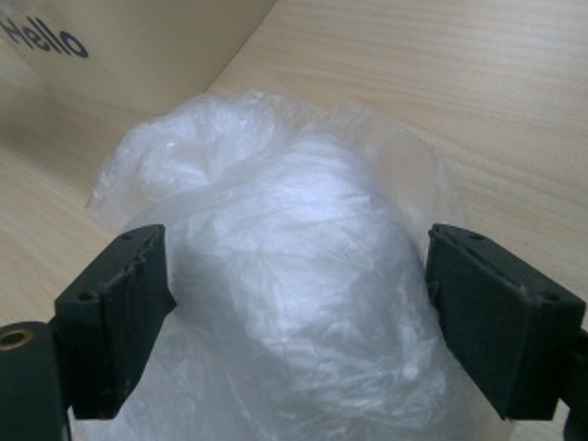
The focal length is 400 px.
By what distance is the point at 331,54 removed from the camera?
0.22 metres

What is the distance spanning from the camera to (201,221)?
10.2 cm

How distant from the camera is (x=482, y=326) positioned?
0.08m

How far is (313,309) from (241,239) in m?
0.02

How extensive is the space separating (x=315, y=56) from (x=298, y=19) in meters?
0.04

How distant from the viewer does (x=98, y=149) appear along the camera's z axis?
8.42 inches

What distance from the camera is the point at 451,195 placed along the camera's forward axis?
0.501 feet

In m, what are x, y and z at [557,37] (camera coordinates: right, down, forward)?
(0.119, -0.083, 0.191)

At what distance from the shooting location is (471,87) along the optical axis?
186 mm

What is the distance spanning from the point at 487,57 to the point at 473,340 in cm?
16.0

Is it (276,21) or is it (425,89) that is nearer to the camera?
(425,89)

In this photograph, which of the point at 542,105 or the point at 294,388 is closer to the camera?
the point at 294,388

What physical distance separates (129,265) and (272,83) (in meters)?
0.16

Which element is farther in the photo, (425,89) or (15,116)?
(15,116)

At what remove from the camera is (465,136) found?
0.17 m

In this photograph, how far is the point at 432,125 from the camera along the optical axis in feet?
0.59

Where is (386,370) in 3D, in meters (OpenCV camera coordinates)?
(0.019, 0.031, 0.084)

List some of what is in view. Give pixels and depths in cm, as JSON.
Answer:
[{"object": "bin", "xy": [144, 46], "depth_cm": 18.2}, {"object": "bag", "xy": [302, 276], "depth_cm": 8.7}]
